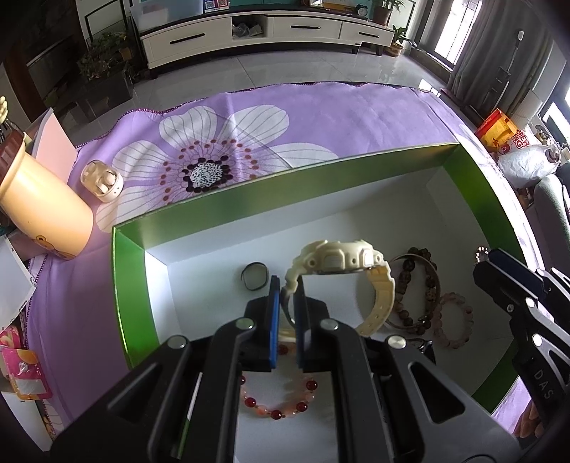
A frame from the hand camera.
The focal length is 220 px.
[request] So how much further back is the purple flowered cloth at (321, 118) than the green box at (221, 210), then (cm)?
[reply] 12.8
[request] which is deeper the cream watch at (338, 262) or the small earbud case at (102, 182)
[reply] small earbud case
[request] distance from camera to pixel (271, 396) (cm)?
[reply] 11.8
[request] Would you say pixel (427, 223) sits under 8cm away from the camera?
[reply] no
